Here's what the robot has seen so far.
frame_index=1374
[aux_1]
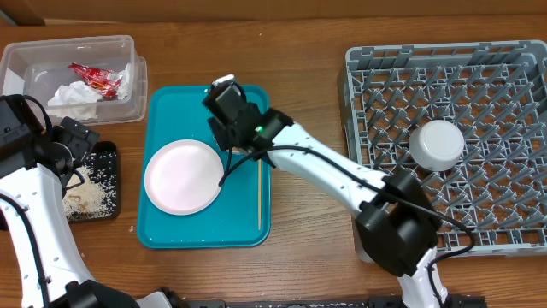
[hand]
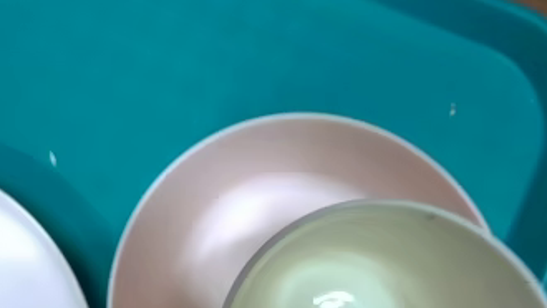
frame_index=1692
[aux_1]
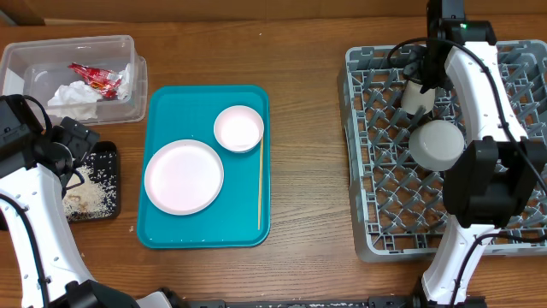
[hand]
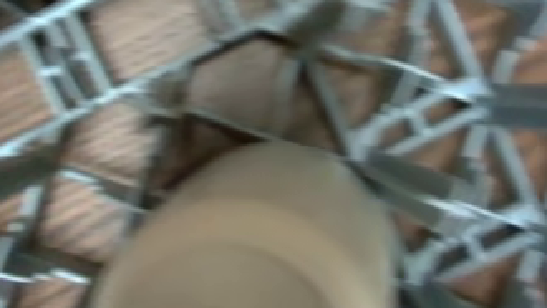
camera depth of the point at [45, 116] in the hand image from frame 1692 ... 20.3 cm
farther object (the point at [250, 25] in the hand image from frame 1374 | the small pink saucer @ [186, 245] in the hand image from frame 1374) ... the point at [250, 25] in the hand image from frame 1374
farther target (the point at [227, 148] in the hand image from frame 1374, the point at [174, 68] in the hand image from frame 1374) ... the point at [174, 68] in the hand image from frame 1374
